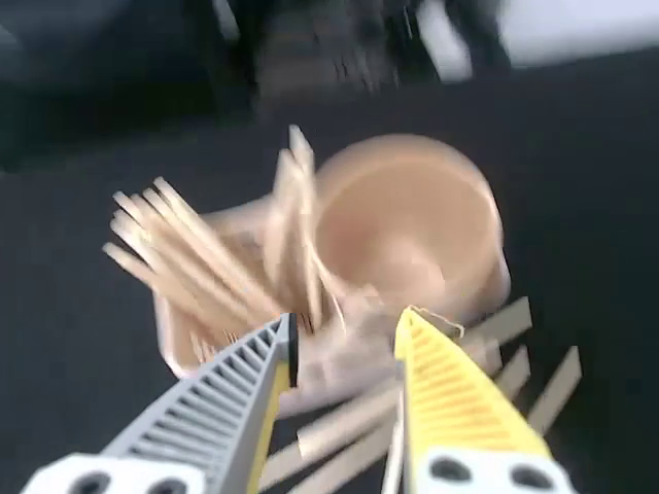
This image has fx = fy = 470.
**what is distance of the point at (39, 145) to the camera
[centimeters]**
66.5

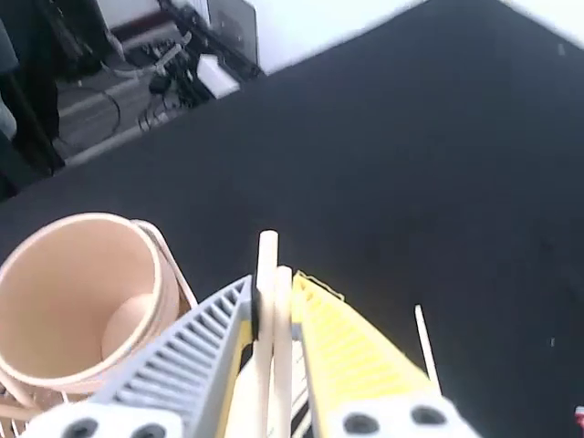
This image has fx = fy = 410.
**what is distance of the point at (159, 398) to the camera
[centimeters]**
7.9

